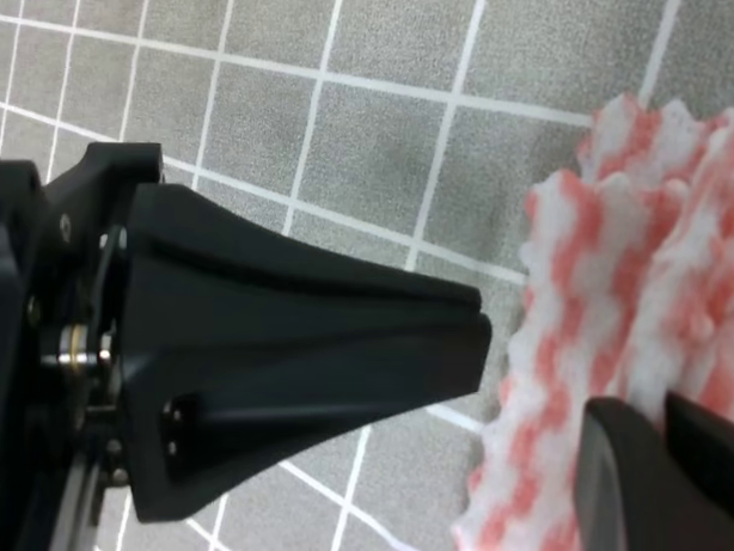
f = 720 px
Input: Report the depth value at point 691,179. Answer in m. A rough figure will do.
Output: 0.15 m or so.
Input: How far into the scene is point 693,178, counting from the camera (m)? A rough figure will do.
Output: Approximately 0.15 m.
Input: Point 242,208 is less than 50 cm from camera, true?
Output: Yes.
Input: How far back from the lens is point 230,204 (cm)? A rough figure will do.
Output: Maybe 24 cm.
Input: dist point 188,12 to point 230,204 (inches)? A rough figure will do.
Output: About 3 in, straight-line.
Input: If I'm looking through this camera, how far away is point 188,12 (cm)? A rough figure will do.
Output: 25 cm or so.
